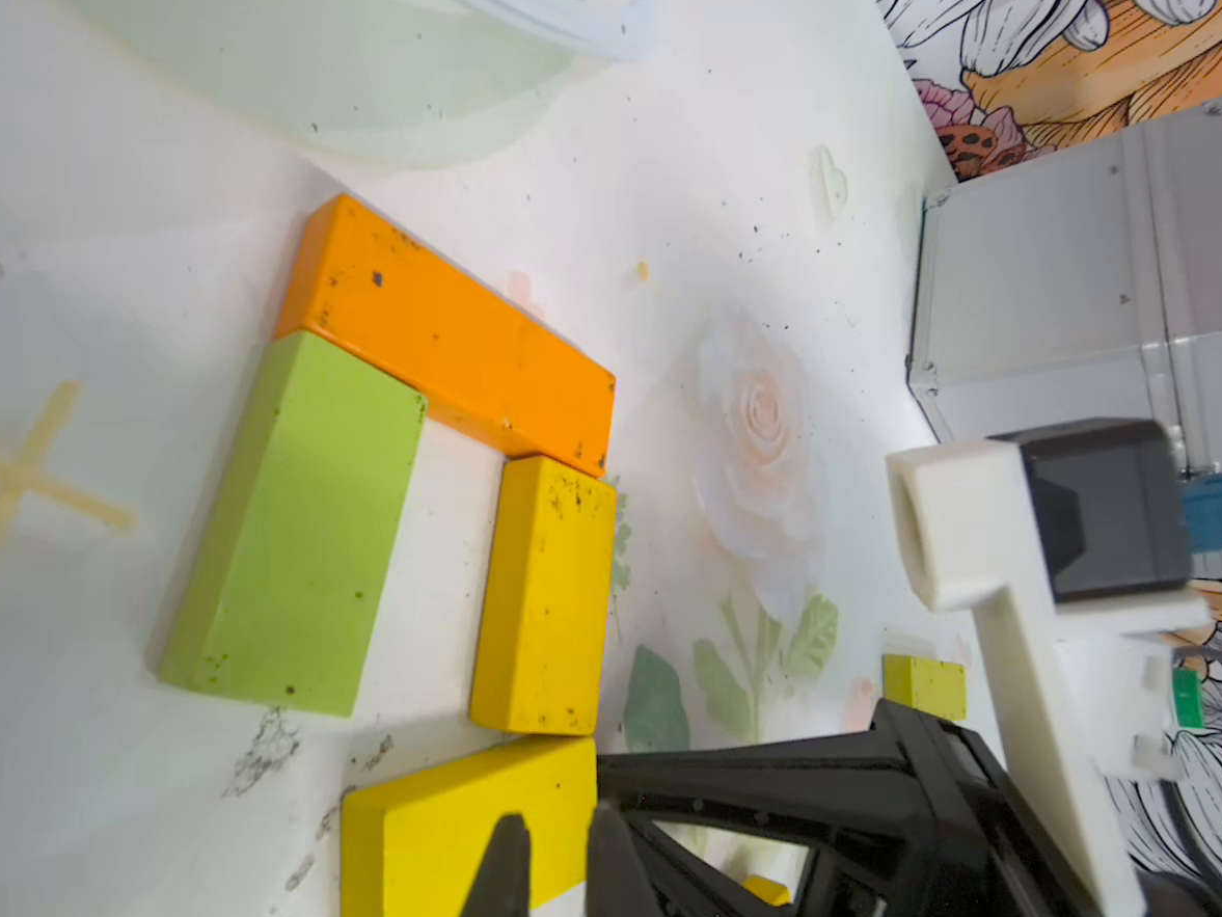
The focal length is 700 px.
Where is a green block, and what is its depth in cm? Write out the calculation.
Pixel: (272, 628)
Endpoints: (216, 500), (390, 559)
Size in the image = √((390 − 216)² + (559 − 500)²) = 184 px
Actual size ≈ 3.1 cm
Distance from the camera = focal length × actual size / size in the image = 700 × 3.1 / 184 = 11.8 cm
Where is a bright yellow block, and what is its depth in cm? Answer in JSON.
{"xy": [536, 690], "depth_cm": 15.7}
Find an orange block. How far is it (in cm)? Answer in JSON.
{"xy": [376, 291], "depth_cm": 13.8}
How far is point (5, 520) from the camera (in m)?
0.103
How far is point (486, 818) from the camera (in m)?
0.146
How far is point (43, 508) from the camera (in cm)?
10.7
